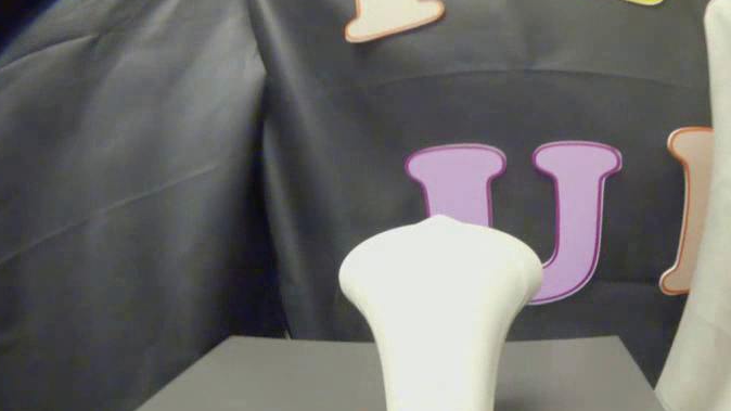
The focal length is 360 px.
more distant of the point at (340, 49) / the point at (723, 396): the point at (340, 49)
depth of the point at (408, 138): 540 millimetres
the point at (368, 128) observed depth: 559 millimetres
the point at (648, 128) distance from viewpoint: 384 millimetres
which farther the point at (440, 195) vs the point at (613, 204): the point at (440, 195)
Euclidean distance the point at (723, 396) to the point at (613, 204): 367 millimetres
